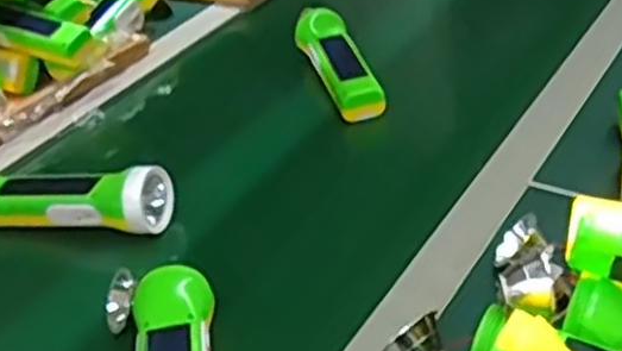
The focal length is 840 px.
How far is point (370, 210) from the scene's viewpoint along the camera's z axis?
38.12 inches

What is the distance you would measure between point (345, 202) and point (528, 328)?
0.548 m

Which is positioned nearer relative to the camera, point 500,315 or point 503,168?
point 500,315

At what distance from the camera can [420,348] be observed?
507 mm

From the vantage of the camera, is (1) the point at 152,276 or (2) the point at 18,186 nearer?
(1) the point at 152,276

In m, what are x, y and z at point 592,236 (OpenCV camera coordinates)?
(0.158, 0.034, 0.467)

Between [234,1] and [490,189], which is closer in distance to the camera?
[490,189]

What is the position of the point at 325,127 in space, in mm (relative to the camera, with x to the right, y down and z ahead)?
(16, -54, 959)

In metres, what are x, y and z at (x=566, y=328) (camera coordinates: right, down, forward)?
(0.150, 0.090, 0.489)

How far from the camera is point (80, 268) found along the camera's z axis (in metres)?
0.718

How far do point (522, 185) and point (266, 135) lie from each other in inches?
15.37

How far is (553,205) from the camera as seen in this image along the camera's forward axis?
648mm

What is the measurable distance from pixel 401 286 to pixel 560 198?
0.166 meters

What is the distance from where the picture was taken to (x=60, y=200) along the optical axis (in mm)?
682

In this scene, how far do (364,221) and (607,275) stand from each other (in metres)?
0.503

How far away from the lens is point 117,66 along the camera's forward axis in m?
0.906

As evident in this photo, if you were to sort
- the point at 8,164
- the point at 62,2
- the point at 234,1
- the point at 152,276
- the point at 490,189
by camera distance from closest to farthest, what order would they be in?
the point at 152,276
the point at 490,189
the point at 8,164
the point at 62,2
the point at 234,1

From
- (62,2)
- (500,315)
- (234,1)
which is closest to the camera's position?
(500,315)

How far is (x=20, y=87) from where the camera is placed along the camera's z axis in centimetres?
90.0

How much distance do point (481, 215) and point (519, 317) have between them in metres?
0.200

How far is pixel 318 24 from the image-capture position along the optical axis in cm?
88.3

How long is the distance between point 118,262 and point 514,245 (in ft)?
1.081

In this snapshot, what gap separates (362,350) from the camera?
20.61 inches
